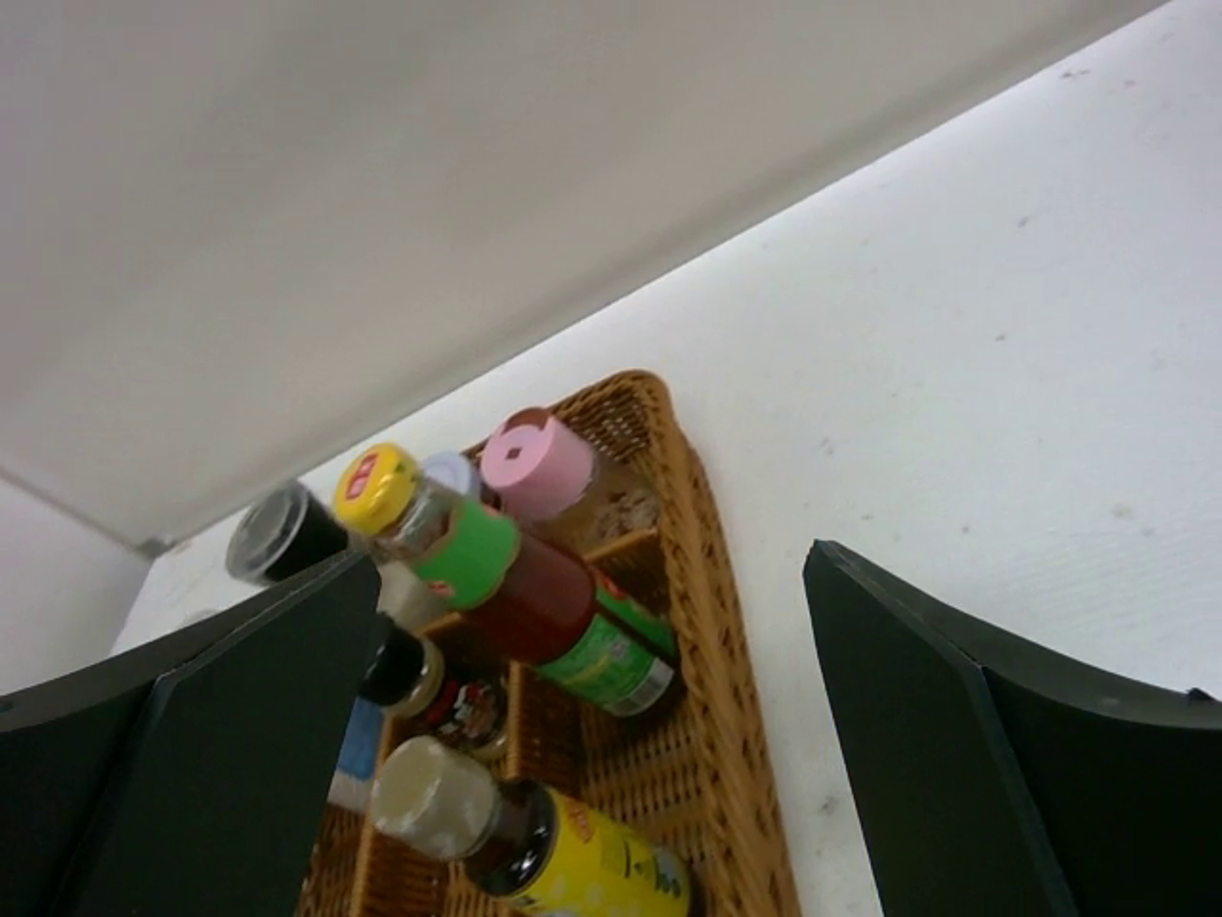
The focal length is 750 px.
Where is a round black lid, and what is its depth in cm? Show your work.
Position in the image: (396, 663)
Opposite edges: (384, 706), (402, 629)
Size in the image = √((402 − 384)² + (706 − 629)²) = 79 px
True size ≈ 3.6 cm
Depth = focal length × true size ÷ size in the image = 750 × 3.6 ÷ 79 = 34.2 cm
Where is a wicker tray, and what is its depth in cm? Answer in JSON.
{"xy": [684, 778], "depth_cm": 33.7}
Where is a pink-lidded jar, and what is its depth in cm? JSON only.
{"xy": [575, 495], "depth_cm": 36.9}
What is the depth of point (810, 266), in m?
0.515
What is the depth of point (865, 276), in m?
0.479
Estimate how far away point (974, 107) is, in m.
0.517
